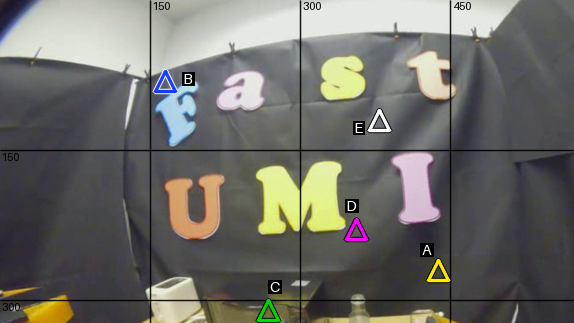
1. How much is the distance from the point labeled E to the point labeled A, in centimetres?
73.0 cm
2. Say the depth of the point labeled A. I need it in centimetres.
85.5 cm
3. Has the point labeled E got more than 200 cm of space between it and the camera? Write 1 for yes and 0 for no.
0
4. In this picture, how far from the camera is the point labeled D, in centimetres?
100.5 cm
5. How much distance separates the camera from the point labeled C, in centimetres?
64.9 cm
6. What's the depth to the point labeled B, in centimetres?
138.1 cm
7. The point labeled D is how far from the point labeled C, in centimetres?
51.0 cm
